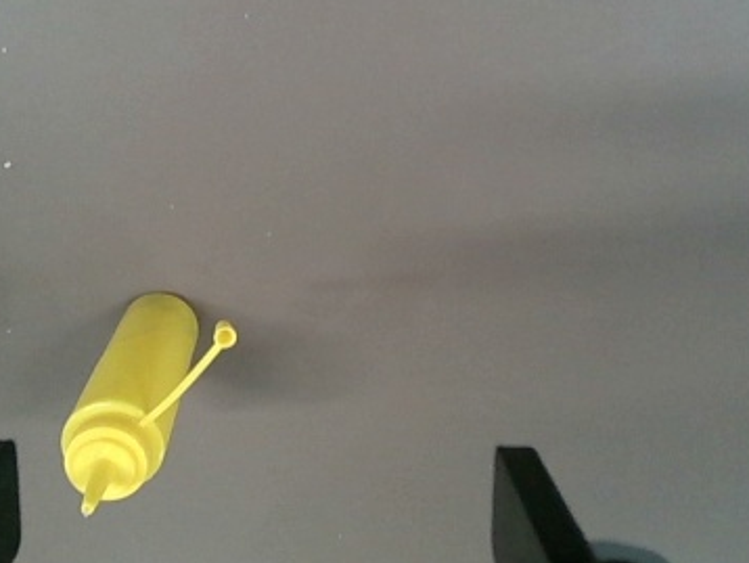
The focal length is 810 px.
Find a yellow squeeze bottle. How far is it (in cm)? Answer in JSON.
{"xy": [118, 425], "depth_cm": 36.6}
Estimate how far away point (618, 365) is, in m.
0.51
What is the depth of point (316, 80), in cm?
47.1
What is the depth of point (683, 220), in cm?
49.0
